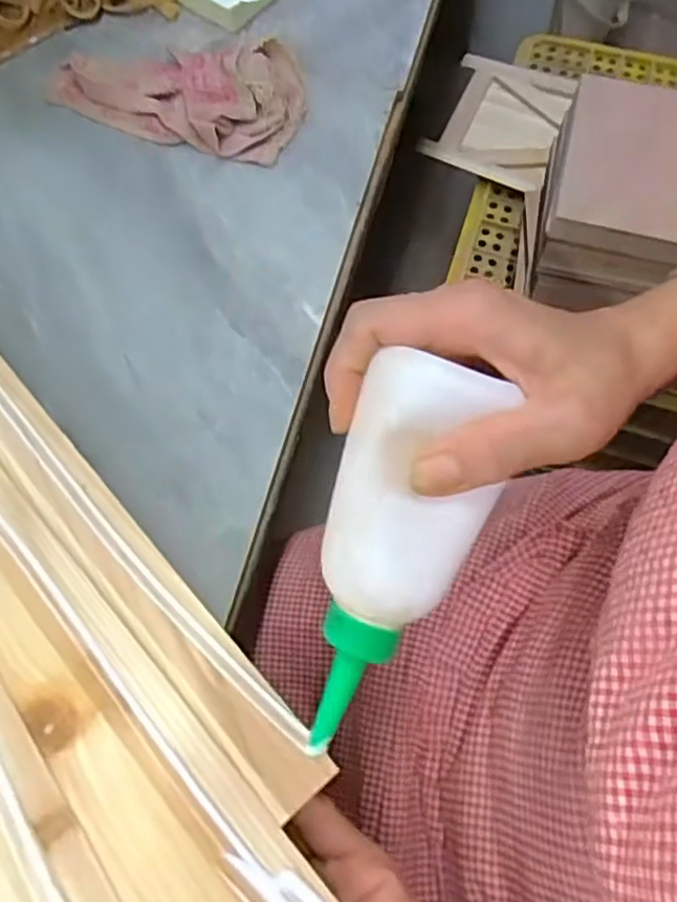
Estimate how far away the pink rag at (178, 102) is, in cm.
48.8
